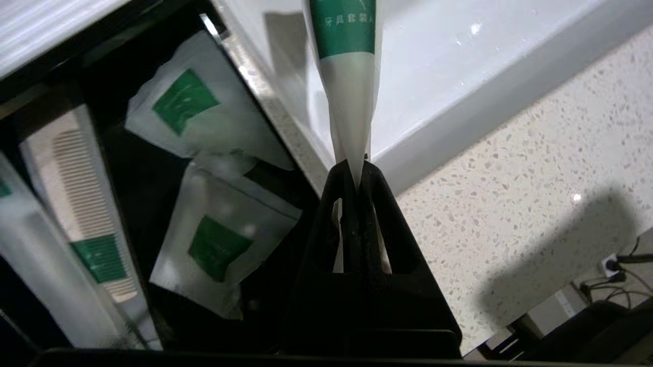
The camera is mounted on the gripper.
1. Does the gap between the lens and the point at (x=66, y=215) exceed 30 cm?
No.
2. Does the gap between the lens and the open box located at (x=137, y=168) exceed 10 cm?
Yes.
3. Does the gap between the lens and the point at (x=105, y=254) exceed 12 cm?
Yes.
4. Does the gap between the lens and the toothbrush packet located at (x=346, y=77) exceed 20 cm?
No.
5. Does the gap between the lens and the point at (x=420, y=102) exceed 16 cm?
Yes.
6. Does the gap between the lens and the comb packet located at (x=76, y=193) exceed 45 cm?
No.
